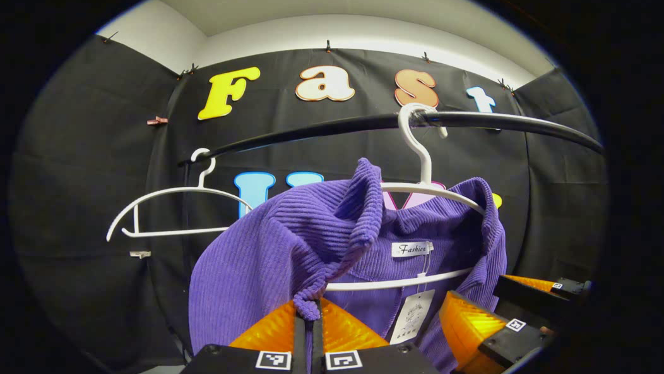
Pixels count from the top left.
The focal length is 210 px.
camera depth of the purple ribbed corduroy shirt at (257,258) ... 120 mm
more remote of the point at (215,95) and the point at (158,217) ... The point at (215,95)
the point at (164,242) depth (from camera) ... 631 mm
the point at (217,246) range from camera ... 127 mm
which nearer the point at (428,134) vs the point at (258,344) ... The point at (258,344)
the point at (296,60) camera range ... 774 mm
